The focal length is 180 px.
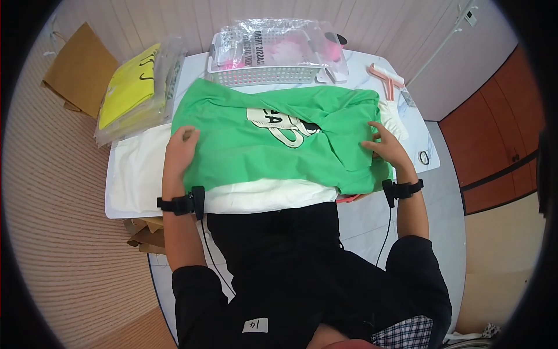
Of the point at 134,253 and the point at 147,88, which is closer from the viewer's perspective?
the point at 147,88

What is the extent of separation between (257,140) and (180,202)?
0.22 metres

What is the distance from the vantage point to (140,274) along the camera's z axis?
75.0 centimetres

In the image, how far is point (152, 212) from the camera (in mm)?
352

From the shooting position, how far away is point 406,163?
1.100 feet

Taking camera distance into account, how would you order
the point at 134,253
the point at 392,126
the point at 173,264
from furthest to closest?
the point at 134,253 → the point at 392,126 → the point at 173,264

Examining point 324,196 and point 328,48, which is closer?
point 324,196

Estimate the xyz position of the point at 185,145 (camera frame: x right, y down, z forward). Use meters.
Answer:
(-0.185, -0.054, 0.326)

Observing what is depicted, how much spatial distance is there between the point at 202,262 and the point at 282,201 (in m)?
0.22

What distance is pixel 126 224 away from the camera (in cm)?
73.2

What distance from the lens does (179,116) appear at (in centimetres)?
43.0

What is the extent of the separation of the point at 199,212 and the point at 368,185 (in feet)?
1.33

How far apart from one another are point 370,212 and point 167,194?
4.078 ft

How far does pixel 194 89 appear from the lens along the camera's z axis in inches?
18.19

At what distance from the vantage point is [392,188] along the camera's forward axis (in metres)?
0.38

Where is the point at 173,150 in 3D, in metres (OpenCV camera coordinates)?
(-0.206, -0.043, 0.312)

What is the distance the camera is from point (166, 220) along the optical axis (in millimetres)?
289

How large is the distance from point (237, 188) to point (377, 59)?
85.1 cm

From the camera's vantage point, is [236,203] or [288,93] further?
[288,93]

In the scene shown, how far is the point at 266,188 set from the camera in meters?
0.39

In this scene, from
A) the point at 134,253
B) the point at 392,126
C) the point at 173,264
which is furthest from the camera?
the point at 134,253

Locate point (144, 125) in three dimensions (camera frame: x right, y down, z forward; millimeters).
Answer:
(-372, -132, 388)

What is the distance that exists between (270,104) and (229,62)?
0.789 ft
